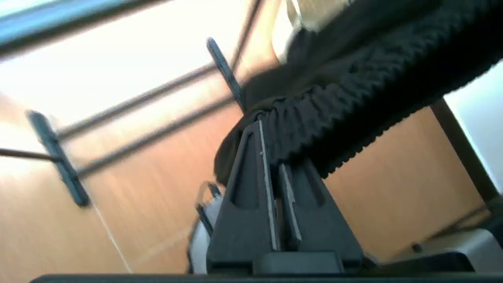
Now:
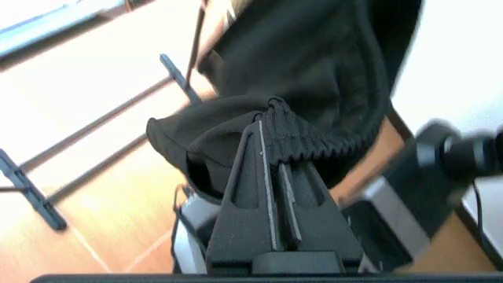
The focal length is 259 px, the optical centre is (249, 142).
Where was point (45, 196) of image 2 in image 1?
[75, 170]
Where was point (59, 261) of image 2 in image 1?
[77, 237]
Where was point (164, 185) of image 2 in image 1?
[191, 178]
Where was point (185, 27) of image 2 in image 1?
[238, 16]
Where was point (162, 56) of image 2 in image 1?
[209, 40]
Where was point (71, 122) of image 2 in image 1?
[109, 98]
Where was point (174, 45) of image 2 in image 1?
[224, 32]
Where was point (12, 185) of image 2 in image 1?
[46, 152]
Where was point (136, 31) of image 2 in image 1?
[187, 14]
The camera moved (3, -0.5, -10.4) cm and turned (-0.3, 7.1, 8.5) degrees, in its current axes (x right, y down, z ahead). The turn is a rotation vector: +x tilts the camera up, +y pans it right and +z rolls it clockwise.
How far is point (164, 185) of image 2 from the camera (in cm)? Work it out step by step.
Match in image 1: (191, 178)
Lens distortion: small
Corrected for the turn = (191, 178) rotated by (0.3, -7.1, -8.5) degrees = (163, 189)
Shift in y = 189 - 185 = 4 px, too small to triangulate
Depth ≈ 116.9 cm
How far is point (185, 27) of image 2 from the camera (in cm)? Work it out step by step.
Match in image 1: (238, 16)
Lens distortion: small
Corrected for the turn = (238, 16) rotated by (0.3, -7.1, -8.5) degrees = (186, 18)
Shift in y = 18 - 27 = -9 px, too small to triangulate
Depth ≈ 135.1 cm
